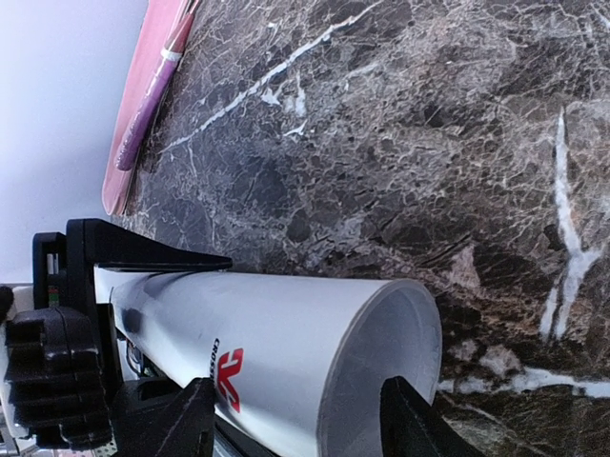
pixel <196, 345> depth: 4.1 inches
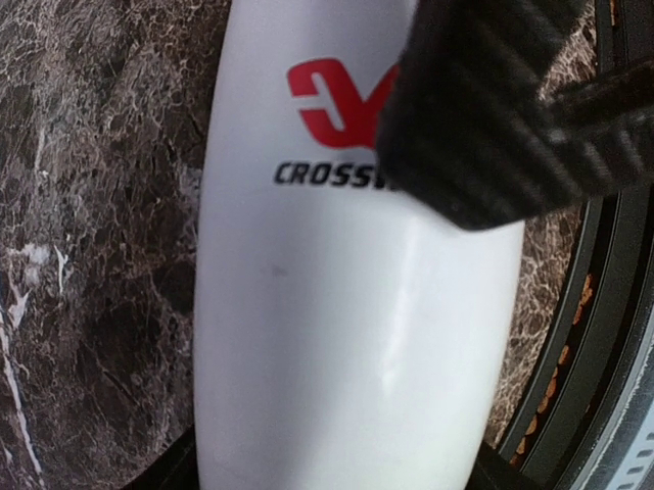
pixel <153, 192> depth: 4.1 inches
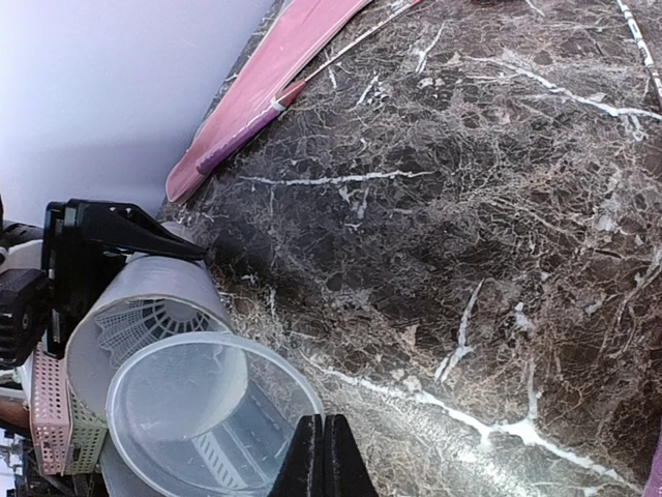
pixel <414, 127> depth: 11.4 inches
